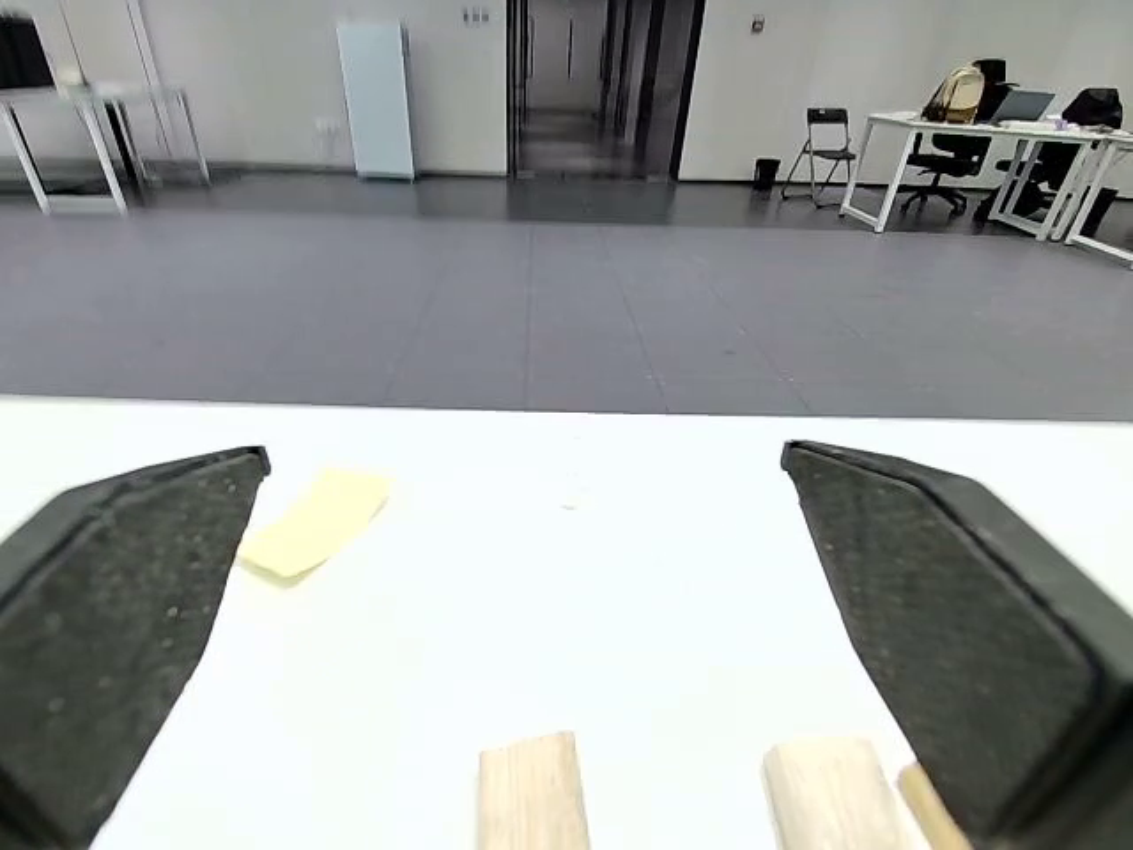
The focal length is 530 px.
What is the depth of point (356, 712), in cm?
22.1
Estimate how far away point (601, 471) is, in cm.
35.9
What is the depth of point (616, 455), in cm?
37.3
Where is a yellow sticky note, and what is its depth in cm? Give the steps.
Pixel: (344, 500)
Opposite edges: (265, 570), (372, 475)
Apparent size = sqrt((372 - 265)^2 + (570 - 475)^2) = 143 px
True size ≈ 8.6 cm
Depth = focal length * true size / apparent size = 530 * 8.6 / 143 = 31.9 cm
